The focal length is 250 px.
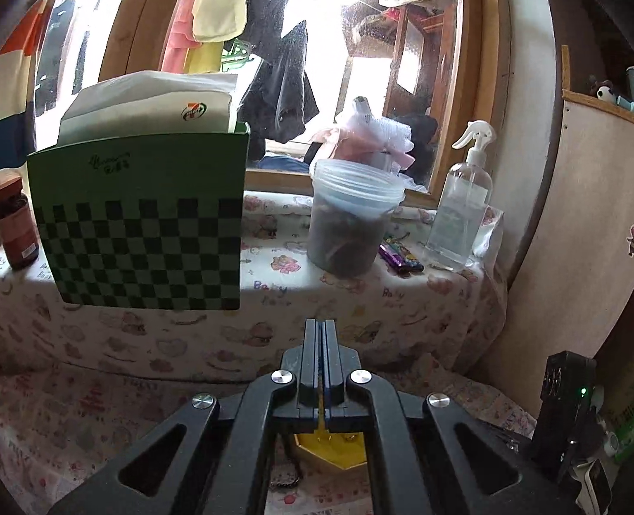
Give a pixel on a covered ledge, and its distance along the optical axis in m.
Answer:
(275, 283), 0.226 m

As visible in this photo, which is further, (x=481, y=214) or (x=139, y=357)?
(x=481, y=214)

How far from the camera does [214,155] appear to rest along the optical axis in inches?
4.89

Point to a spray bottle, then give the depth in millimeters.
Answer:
(461, 208), 298 millimeters

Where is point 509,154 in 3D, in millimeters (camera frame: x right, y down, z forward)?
(330, -178, 317)

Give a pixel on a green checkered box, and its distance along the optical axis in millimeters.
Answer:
(143, 228), 132 millimeters

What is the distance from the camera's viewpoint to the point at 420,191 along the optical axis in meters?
0.414

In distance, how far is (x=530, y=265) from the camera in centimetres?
29.1

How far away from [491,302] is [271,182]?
15.39 inches

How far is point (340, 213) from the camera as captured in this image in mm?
227

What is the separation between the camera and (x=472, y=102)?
0.328 metres

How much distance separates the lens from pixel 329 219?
23.5 centimetres

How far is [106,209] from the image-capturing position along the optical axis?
0.116 m

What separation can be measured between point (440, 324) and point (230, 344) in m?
0.283

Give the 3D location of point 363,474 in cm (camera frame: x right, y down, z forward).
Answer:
(4.8, 22.2, 18.6)

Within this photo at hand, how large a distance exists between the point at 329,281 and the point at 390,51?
94.2 cm

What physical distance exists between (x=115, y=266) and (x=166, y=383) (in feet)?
0.595

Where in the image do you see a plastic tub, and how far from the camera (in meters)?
[350, 220], 0.228 meters

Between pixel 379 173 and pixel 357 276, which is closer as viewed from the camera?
pixel 379 173

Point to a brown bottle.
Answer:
[15, 228]

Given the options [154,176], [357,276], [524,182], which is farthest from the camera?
[524,182]

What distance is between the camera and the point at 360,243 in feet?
0.800
